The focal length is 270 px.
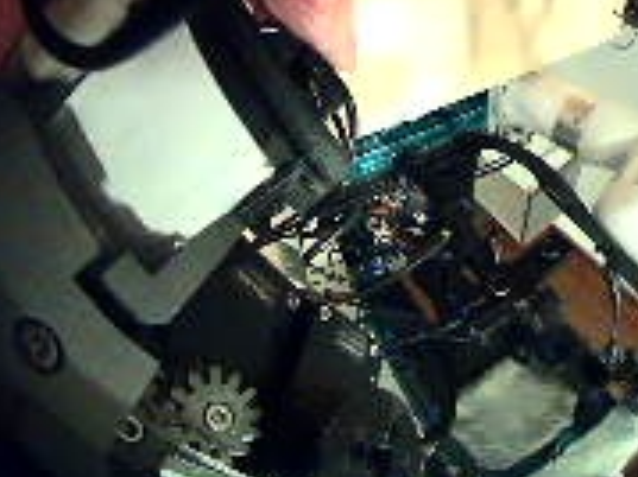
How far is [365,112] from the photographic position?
0.878ft

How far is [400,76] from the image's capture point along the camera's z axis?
24.1cm

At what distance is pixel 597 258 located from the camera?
106.9 centimetres

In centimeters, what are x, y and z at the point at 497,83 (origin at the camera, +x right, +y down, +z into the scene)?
(24.2, -18.9, 27.0)

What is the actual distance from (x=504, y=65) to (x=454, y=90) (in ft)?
0.303

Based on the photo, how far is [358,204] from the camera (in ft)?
1.457

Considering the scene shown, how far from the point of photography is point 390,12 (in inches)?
7.26

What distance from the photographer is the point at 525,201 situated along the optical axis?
3.115 ft

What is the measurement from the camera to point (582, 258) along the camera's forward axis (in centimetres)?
112.9

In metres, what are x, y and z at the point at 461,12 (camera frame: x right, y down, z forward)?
(0.152, -0.230, 0.189)

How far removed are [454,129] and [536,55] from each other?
17.9cm

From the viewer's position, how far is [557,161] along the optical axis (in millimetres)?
882

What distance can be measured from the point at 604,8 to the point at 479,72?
364 millimetres

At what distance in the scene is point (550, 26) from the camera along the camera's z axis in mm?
209

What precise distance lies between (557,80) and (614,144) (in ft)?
0.470

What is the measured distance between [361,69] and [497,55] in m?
0.196

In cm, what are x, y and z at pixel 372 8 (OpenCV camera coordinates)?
(4.3, -20.4, 18.0)

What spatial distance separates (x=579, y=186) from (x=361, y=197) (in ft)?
4.393
